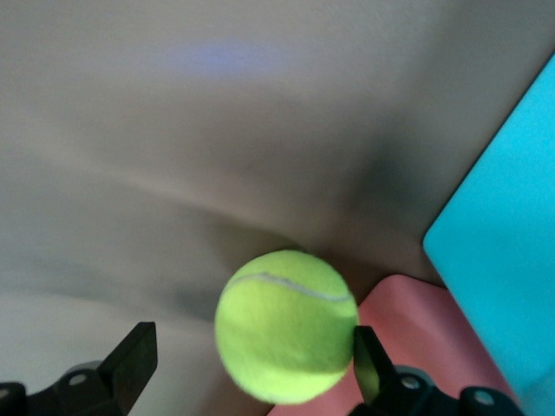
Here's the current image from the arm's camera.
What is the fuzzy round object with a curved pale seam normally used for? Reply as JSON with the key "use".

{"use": "playing tennis"}

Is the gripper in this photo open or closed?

The gripper is open, with its two black jaws well apart.

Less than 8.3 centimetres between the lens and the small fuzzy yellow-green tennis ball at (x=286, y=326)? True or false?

false

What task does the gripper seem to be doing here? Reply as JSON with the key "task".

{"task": "picking up or putting down a ball"}

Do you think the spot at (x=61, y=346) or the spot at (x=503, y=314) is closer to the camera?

the spot at (x=503, y=314)

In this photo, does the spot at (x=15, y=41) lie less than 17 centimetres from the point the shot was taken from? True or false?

true

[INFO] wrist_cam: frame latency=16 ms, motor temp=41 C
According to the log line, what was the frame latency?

16 ms

